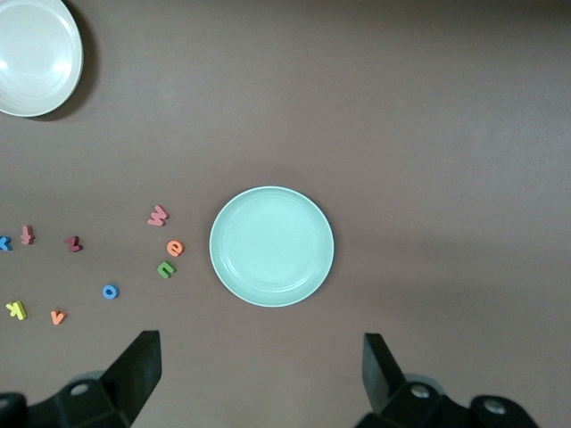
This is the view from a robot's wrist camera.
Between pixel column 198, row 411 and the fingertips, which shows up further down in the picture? Pixel column 198, row 411.
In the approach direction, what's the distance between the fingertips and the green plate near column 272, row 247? 15.9 in.
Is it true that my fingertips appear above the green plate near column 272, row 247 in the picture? No.
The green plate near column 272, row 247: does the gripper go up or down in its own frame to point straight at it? Down.
